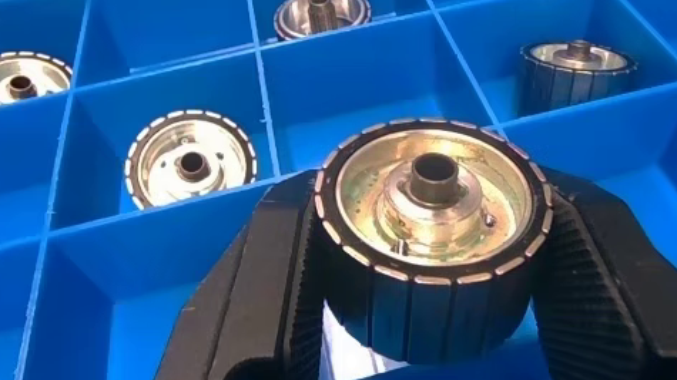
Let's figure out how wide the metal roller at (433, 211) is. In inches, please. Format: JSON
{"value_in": 1.2}
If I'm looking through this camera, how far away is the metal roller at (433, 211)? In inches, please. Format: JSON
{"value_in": 3.0}
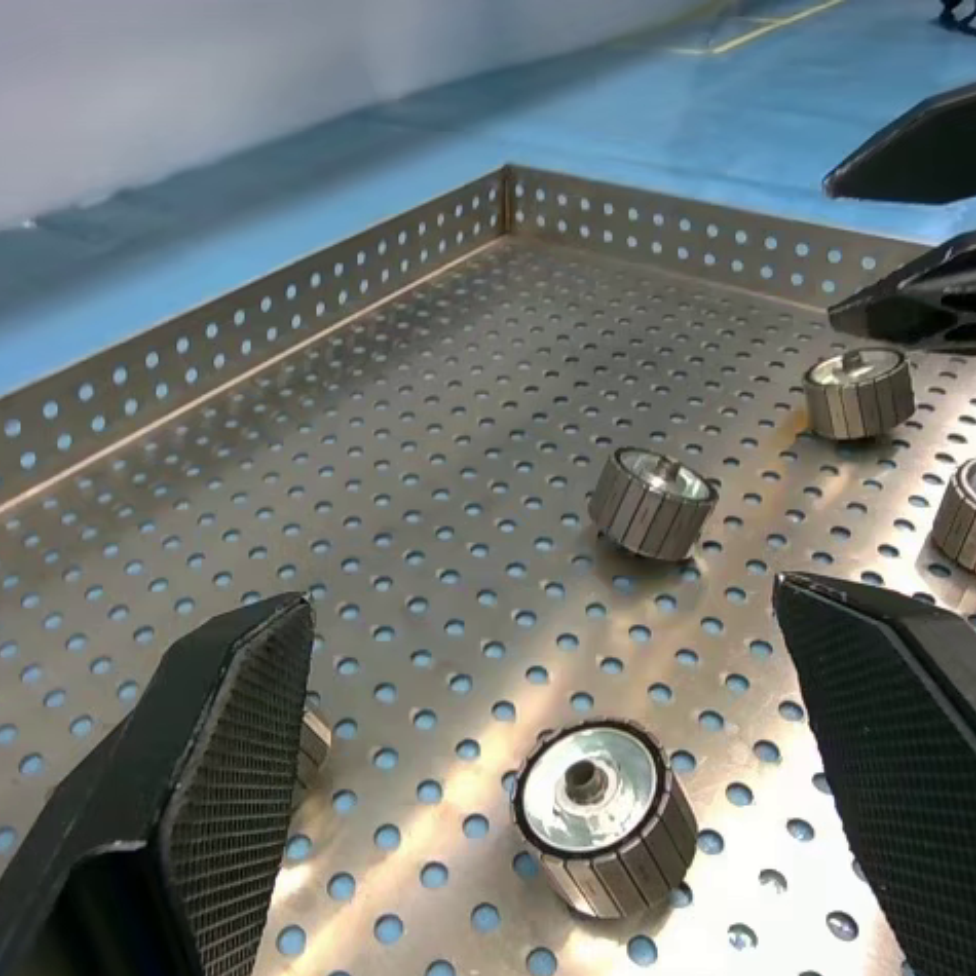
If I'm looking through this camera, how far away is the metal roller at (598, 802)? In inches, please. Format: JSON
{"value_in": 6.8}
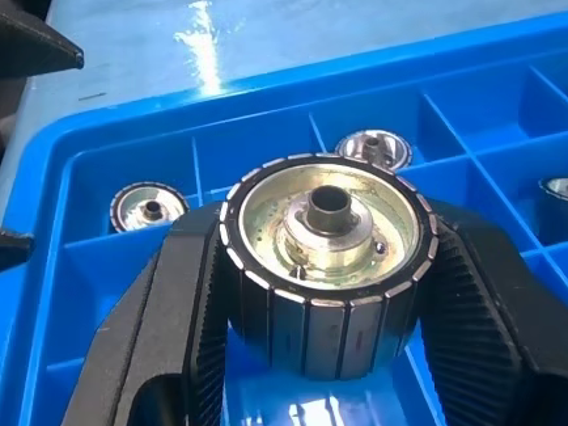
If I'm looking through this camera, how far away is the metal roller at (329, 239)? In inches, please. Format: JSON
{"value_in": 3.1}
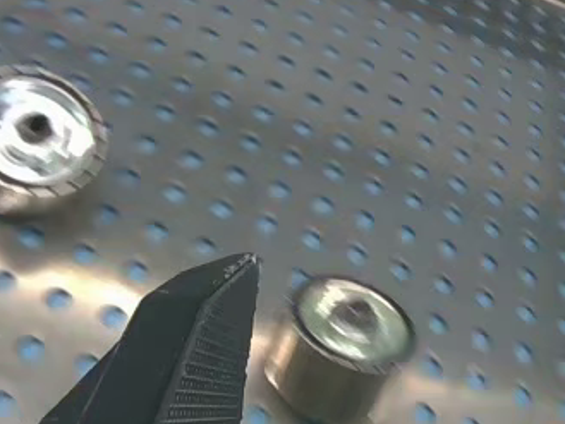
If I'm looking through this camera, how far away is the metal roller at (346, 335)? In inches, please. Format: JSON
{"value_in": 7.4}
